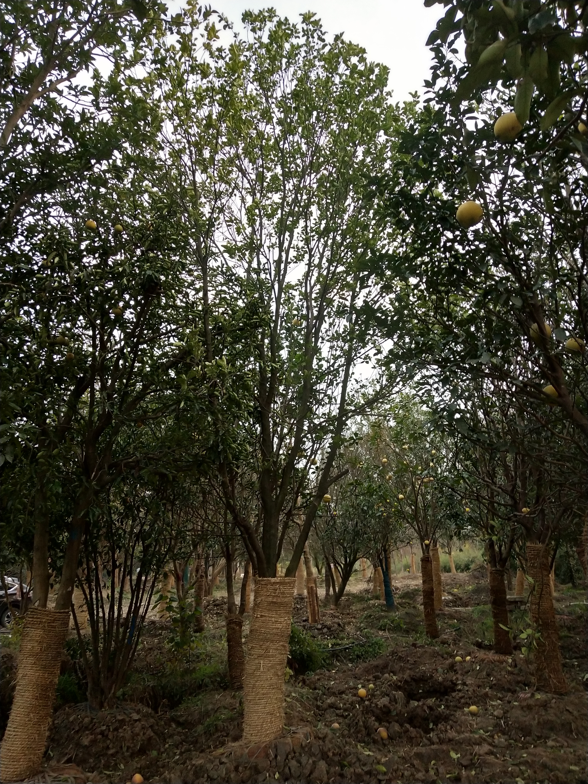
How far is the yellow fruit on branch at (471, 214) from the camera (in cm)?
249.6
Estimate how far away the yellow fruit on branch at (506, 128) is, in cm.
183.4
